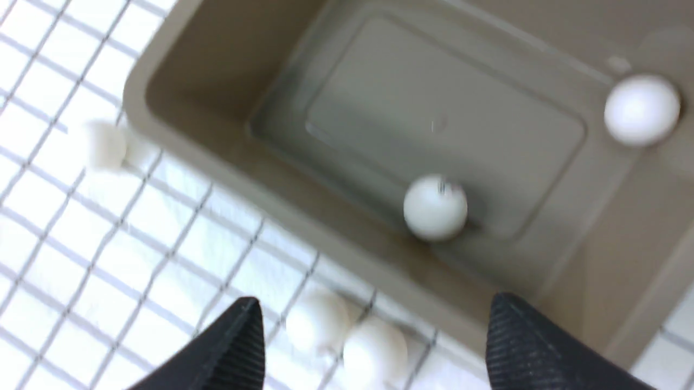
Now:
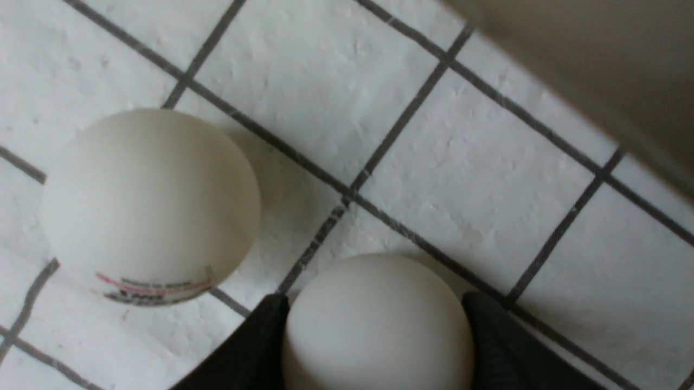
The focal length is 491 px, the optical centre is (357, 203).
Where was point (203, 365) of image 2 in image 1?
on the gripper
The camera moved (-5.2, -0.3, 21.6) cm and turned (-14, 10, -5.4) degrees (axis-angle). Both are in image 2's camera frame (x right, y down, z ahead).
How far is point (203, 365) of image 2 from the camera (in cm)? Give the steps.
In image 1: it moves with the camera, so can't triangulate
Depth by eye ≈ 8.5 cm
